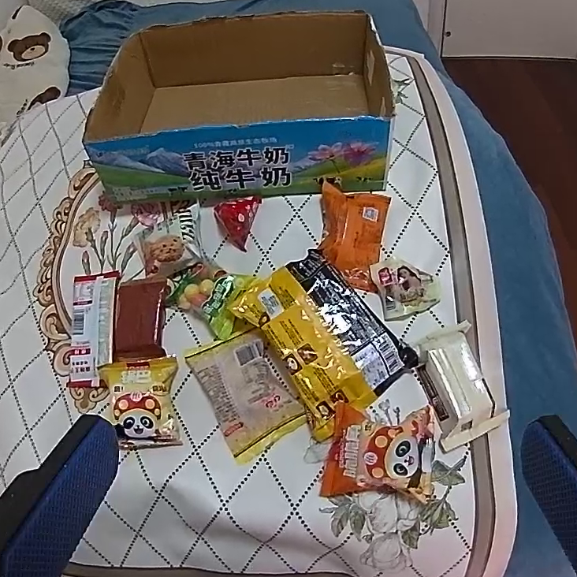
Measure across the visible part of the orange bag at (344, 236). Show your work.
True span ≈ 6.2 cm
Edge pixels: (323, 233), (381, 242)
Span in pixels = √((381 - 323)² + (242 - 233)²) = 59 px
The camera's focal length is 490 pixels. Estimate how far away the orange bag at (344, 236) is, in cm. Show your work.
Distance from the camera = focal length · true span / span in pixels = 490 · 6.2 / 59 = 51.5 cm
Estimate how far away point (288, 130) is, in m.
0.460
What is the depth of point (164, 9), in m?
1.521
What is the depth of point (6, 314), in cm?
50.9
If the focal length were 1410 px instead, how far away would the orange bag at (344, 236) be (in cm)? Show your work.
Distance from the camera = focal length · true span / span in pixels = 1410 · 6.2 / 59 = 148.2 cm
